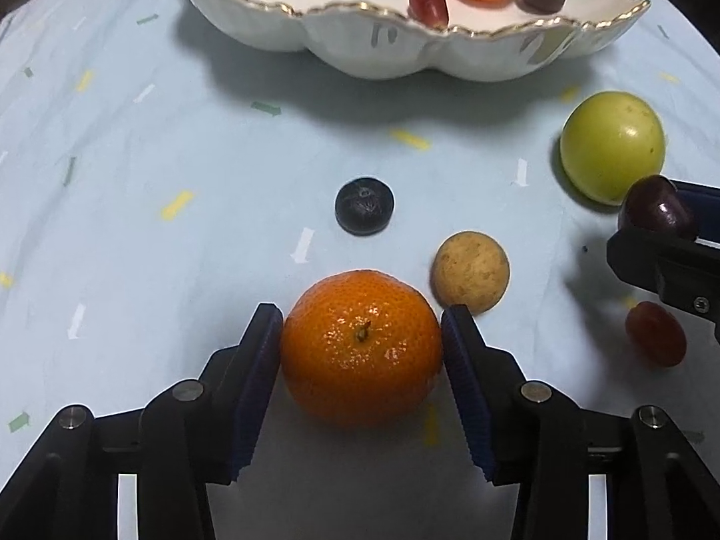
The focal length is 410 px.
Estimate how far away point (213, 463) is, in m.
0.063
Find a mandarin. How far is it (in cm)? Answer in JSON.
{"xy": [361, 346], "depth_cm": 9.8}
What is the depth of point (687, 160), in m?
0.172
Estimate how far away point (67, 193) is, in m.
0.149
